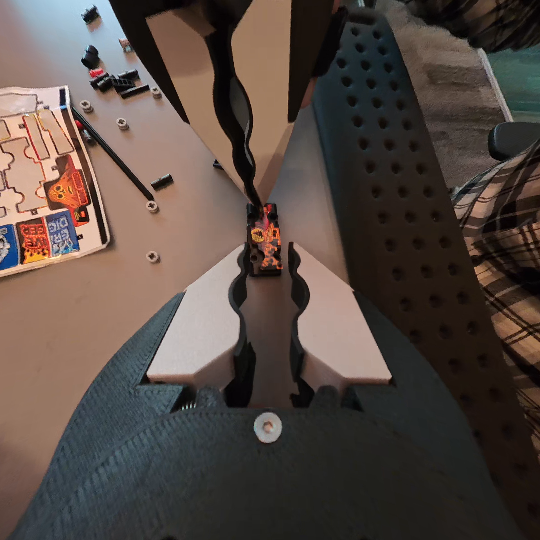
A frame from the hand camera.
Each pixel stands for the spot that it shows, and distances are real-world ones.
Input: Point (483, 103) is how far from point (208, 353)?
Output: 209.0 cm
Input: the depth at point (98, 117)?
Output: 17.7 cm
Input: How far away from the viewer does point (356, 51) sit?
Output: 20.9 cm
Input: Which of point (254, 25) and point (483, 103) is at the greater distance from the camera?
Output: Point (483, 103)
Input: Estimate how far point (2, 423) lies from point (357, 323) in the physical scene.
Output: 19.5 cm
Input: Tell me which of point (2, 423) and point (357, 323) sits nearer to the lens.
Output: Point (357, 323)
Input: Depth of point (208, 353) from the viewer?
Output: 6.9 cm
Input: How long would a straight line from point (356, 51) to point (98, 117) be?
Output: 23.1 cm
